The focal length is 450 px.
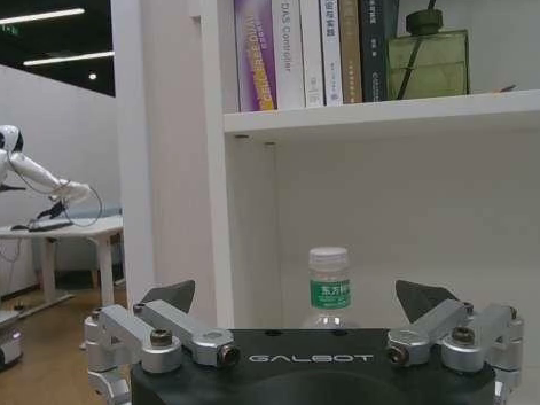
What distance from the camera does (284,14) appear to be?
48.1cm

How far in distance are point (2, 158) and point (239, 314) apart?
2.710 metres

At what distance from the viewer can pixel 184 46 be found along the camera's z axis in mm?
708

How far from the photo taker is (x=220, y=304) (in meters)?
0.458

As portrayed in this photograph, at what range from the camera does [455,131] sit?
558mm

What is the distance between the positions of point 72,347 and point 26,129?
7.864ft

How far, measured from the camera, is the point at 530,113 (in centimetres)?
40.1

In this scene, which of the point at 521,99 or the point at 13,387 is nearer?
the point at 521,99

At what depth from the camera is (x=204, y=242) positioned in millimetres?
725

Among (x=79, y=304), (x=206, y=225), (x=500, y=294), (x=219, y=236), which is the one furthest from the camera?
(x=79, y=304)

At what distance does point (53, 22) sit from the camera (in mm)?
6312

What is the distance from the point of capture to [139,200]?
73.5 cm

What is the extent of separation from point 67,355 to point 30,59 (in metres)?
5.060

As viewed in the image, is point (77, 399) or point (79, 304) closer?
point (77, 399)

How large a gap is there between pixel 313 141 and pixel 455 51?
8.52 inches

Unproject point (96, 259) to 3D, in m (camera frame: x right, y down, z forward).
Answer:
(-1.656, 0.545, 4.331)

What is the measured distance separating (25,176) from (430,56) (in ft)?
8.967

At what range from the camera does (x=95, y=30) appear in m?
6.296

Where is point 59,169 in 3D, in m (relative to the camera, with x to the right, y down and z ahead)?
(-2.152, -0.342, 4.580)

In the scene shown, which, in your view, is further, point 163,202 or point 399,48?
point 163,202

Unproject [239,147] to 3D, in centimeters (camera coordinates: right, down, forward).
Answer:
(-3.4, -6.1, 49.6)

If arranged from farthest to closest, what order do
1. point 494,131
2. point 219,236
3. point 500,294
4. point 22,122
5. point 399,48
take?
1. point 22,122
2. point 500,294
3. point 494,131
4. point 399,48
5. point 219,236

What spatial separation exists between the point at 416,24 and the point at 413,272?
0.337 metres
